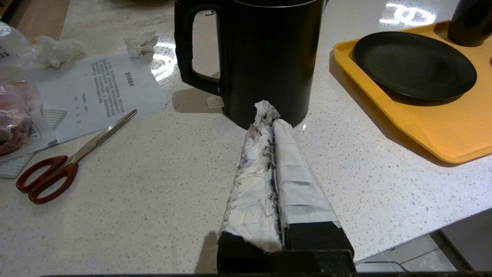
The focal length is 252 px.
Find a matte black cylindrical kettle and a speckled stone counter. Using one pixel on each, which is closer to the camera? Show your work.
Matte black cylindrical kettle: pixel (269, 57), depth: about 28.6 cm
Speckled stone counter: pixel (154, 192), depth: about 31.9 cm
Compare the depths: 28.6 < 31.9
Closer to the camera: matte black cylindrical kettle
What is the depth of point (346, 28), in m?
0.56
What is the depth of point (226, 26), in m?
0.28
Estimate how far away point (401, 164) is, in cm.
33.8
